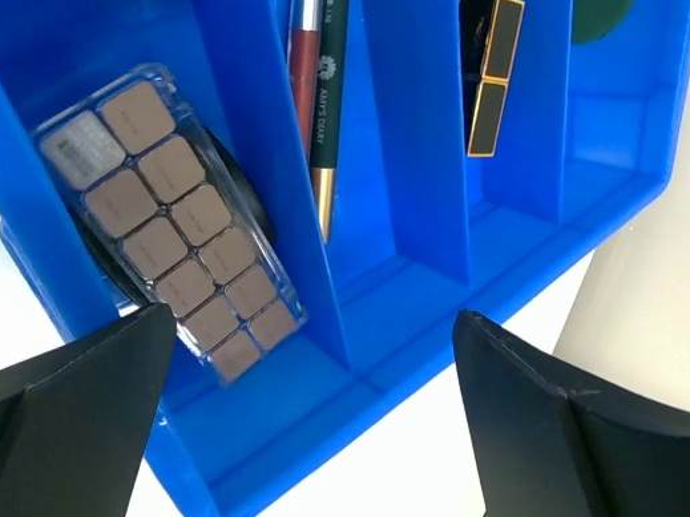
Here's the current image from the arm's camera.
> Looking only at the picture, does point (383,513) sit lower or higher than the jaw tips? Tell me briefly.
In the picture, point (383,513) appears lower than the jaw tips.
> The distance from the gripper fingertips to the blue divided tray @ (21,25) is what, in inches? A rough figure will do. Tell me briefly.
My estimate: 5 inches.
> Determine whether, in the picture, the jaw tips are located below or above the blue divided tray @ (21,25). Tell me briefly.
In the picture, the jaw tips are below the blue divided tray @ (21,25).
